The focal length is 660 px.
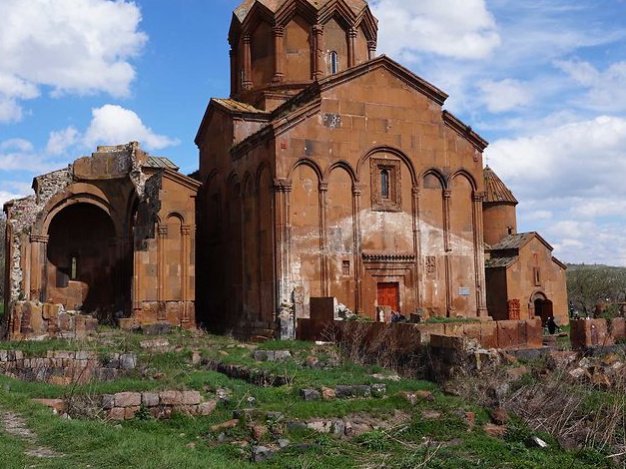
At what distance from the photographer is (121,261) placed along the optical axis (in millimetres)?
21131

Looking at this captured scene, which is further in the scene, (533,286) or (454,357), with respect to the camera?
(533,286)

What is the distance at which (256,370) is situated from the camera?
10.8 metres

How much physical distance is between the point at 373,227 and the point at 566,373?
8.35 m

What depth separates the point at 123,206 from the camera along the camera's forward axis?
20983mm

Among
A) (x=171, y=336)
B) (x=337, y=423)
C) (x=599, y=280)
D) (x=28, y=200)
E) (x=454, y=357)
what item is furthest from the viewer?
(x=599, y=280)

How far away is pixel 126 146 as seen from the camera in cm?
2099

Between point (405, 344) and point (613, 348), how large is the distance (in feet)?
14.4

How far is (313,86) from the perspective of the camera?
17522mm

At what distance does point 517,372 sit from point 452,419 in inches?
108

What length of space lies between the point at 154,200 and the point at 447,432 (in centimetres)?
1306

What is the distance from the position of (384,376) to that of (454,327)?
310 cm

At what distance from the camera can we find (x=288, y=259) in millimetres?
16490

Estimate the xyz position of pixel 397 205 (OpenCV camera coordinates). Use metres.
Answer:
(2.28, -0.81, 18.21)

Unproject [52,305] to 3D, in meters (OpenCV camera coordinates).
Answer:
(-7.16, 1.96, 17.79)

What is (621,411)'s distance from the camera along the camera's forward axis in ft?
25.9

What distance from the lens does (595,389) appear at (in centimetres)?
947

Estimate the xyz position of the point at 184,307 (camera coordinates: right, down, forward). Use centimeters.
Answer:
(-370, 210, 1883)

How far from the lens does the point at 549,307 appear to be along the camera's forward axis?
24.5 meters

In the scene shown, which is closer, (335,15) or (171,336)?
(171,336)

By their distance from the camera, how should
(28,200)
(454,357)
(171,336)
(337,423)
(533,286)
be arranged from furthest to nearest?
(533,286), (28,200), (171,336), (454,357), (337,423)

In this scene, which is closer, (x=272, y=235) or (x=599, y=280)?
(x=272, y=235)

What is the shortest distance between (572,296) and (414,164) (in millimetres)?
21106
